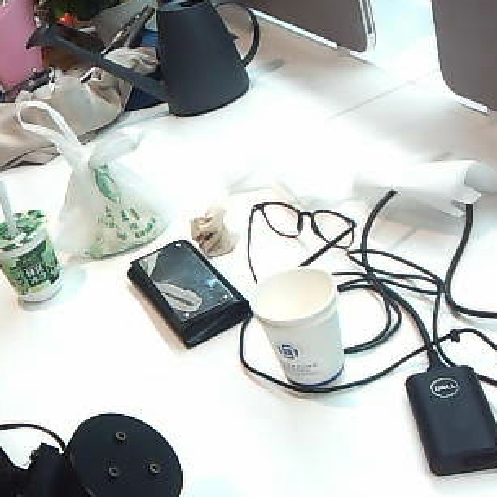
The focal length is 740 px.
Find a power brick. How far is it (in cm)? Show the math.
Position in the image: (455, 419)
Edges: (418, 431), (489, 407)
Size in the image = sqrt((489 - 418)^2 + (431 - 407)^2) = 75 px
True size ≈ 5.4 cm
Depth = focal length * true size / size in the image = 740 * 5.4 / 75 = 53.3 cm
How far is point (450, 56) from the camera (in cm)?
94.3
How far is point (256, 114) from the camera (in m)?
1.193
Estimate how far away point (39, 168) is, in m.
1.329
